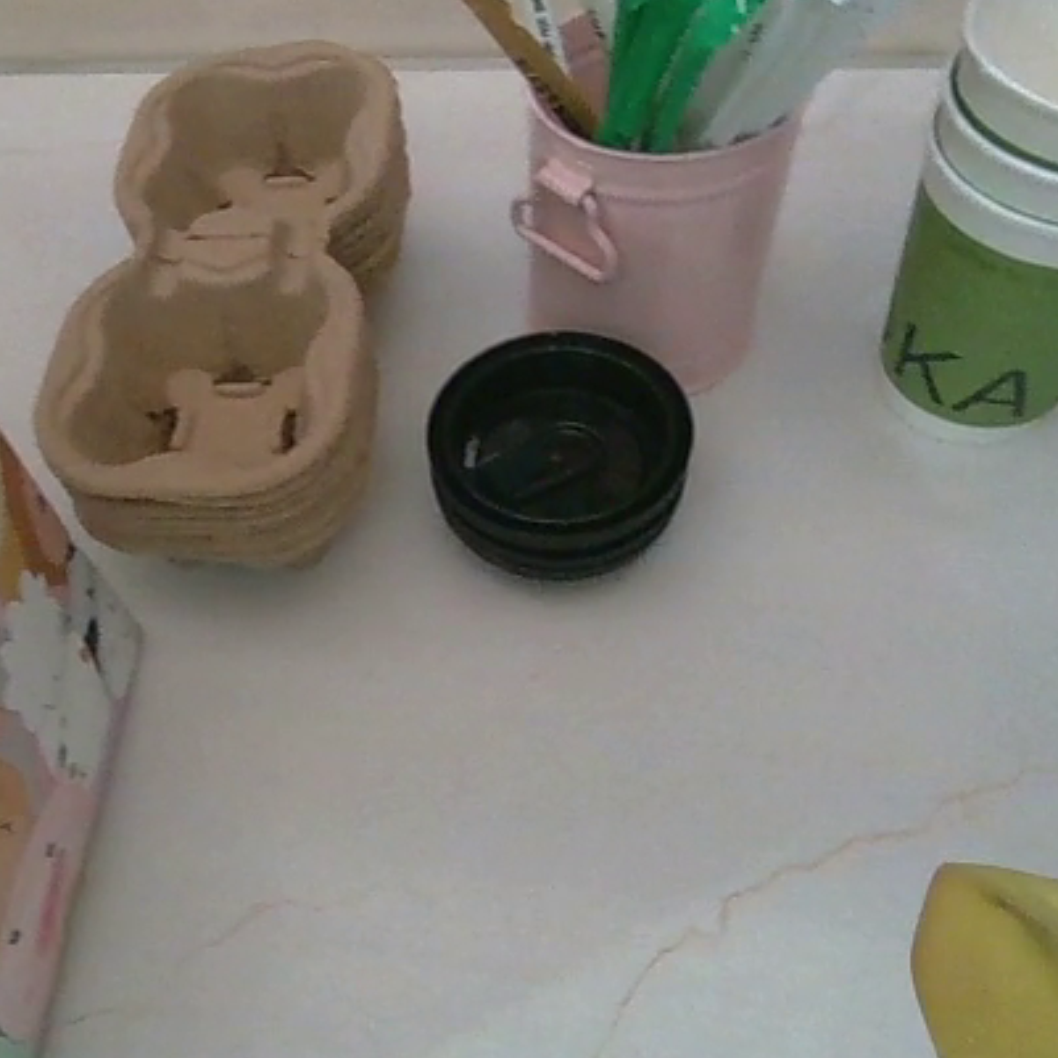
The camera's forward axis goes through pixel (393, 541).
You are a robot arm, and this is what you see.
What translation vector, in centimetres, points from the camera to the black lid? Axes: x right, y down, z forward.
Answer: [5.8, -3.1, 36.9]
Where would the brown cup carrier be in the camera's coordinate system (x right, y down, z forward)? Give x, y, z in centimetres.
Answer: [-5.3, -8.0, 36.7]
